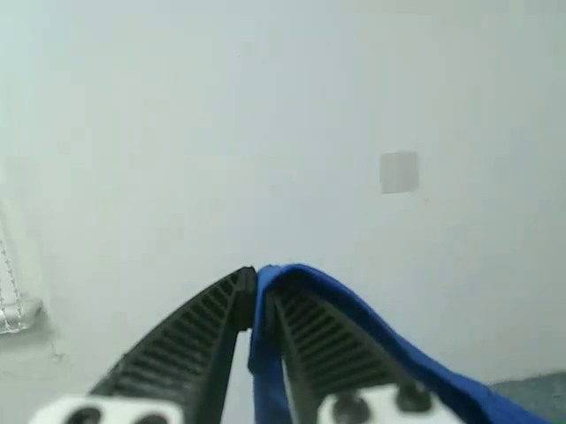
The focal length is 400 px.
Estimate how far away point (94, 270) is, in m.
0.58
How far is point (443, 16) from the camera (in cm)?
56.1
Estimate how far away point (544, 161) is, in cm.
60.1
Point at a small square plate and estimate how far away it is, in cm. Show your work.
Pixel: (398, 172)
Opposite edges: (399, 151), (399, 193)
Size in pixels = 193 - 151 = 42 px
True size ≈ 6.1 cm
Distance from the camera = focal length * true size / size in pixels = 400 * 6.1 / 42 = 58.1 cm
